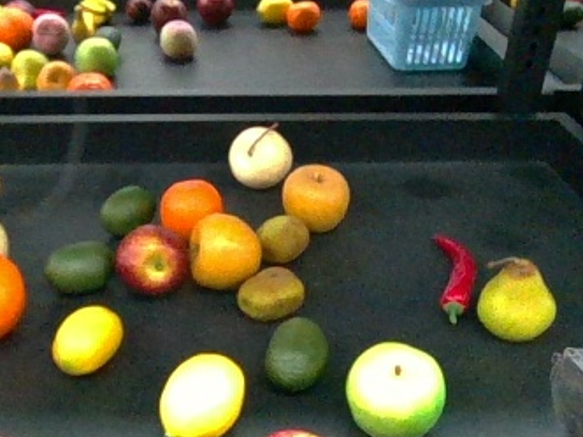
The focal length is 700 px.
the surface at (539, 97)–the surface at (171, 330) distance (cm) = 75.8
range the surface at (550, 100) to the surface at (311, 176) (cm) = 49.8
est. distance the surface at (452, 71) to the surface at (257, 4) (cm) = 65.8
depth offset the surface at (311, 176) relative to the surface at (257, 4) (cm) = -102.1
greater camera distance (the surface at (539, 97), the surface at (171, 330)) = surface at (539, 97)
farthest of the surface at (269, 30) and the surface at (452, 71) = surface at (269, 30)
